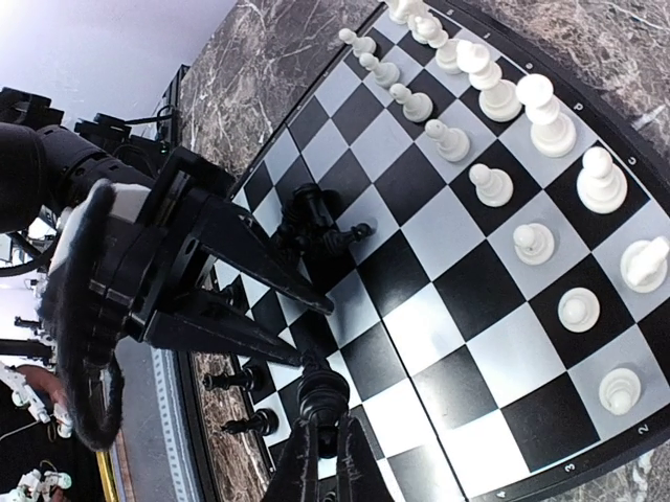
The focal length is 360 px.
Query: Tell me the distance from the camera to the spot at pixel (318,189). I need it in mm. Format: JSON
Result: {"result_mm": 206}
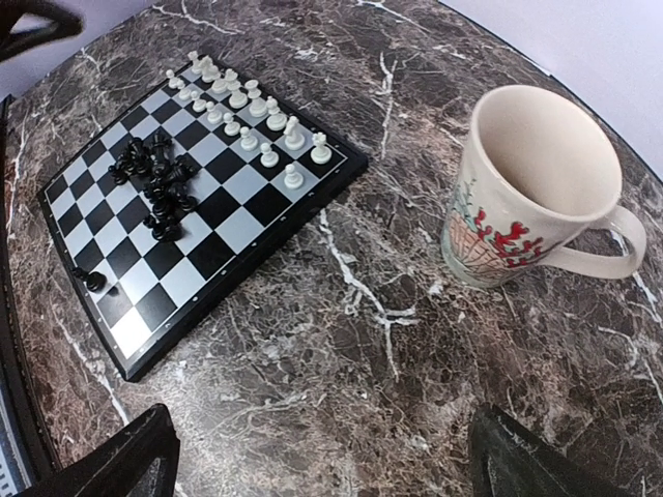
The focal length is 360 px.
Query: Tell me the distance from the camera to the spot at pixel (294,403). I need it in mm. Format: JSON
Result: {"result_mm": 247}
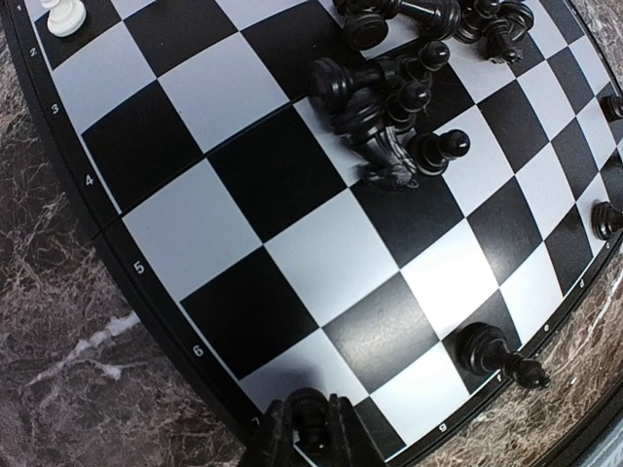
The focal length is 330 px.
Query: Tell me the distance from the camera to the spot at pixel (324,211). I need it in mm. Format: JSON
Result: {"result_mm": 102}
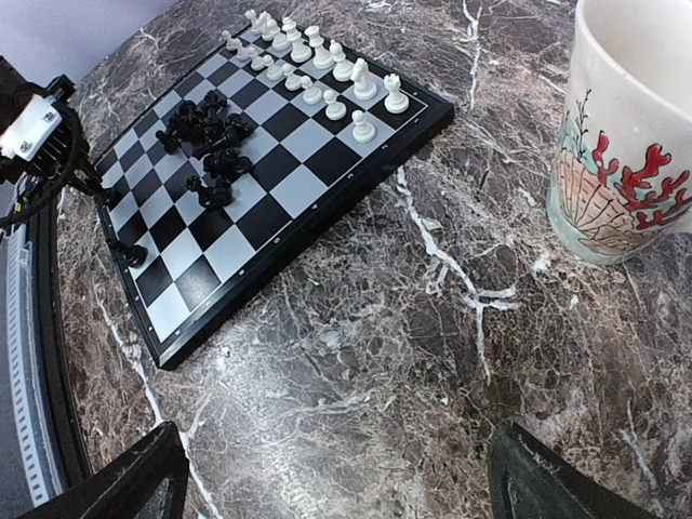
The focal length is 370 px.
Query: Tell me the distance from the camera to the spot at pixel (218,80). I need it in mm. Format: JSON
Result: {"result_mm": 336}
